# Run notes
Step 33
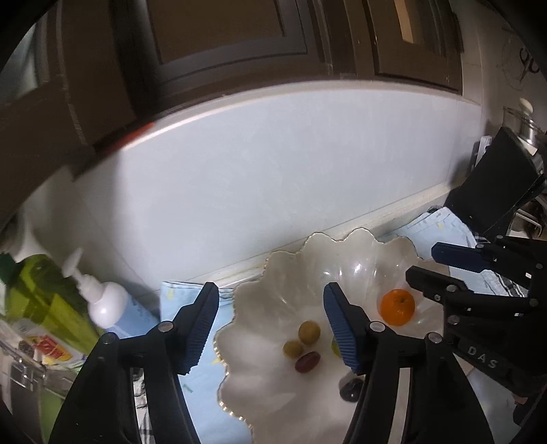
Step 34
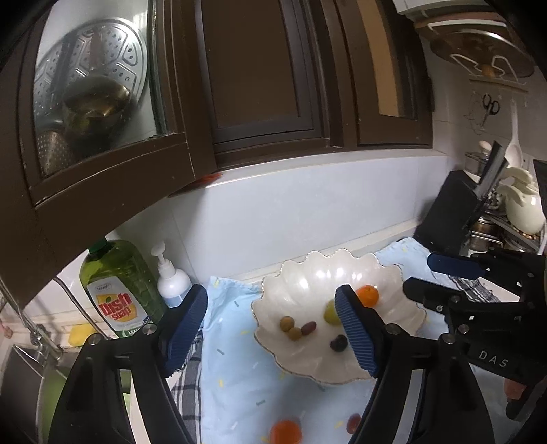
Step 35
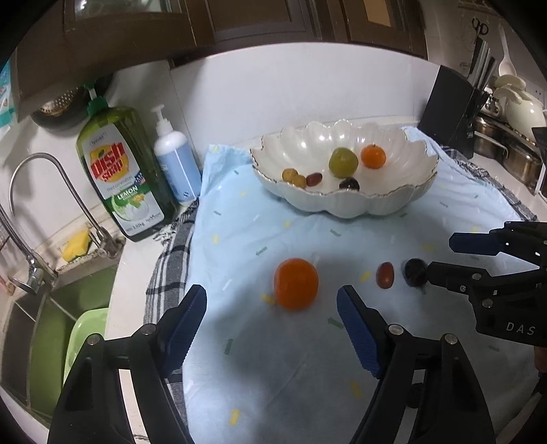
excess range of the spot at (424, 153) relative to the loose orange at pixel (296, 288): 8.3cm
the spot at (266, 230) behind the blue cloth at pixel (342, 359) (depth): 12.6cm
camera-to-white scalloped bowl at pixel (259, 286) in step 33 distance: 24.5cm
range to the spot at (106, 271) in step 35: 30.8cm
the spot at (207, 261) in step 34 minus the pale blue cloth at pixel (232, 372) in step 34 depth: 10.4cm
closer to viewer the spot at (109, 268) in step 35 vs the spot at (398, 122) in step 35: the spot at (109, 268) in step 35
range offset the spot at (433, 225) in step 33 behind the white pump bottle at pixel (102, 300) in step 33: 13.2cm
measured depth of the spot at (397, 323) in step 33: 20.3cm
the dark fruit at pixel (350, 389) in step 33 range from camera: 15.6cm
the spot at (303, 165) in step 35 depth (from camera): 36.6cm
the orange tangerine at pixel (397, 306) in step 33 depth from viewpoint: 20.2cm
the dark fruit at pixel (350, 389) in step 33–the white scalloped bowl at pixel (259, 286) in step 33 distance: 15.9cm
